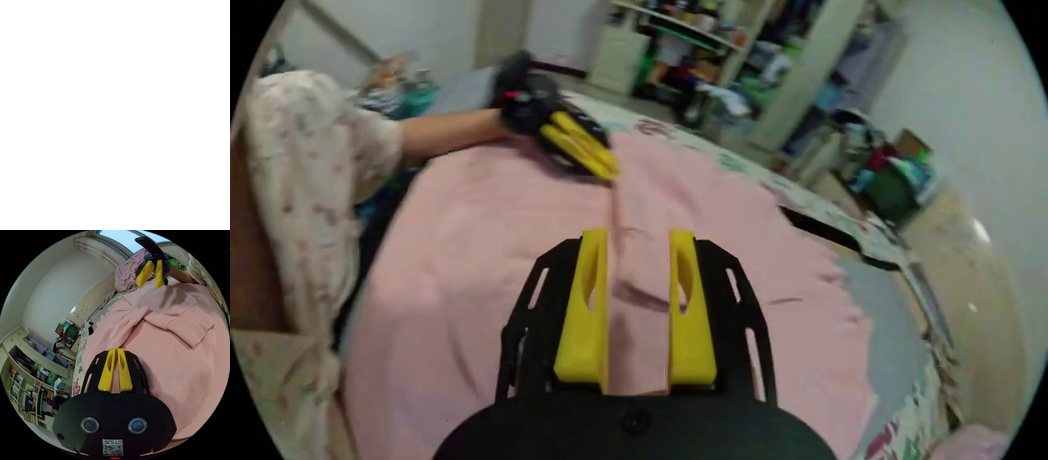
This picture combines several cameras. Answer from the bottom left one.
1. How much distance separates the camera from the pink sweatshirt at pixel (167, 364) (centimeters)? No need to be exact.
~12 cm.
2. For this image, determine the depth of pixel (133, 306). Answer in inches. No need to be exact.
~13 in.
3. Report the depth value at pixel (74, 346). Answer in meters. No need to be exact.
~1.78 m.
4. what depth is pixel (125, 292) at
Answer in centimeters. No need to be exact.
~85 cm.
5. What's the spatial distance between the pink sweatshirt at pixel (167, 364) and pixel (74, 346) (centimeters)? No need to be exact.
~212 cm.
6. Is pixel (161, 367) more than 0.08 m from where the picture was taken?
Yes.
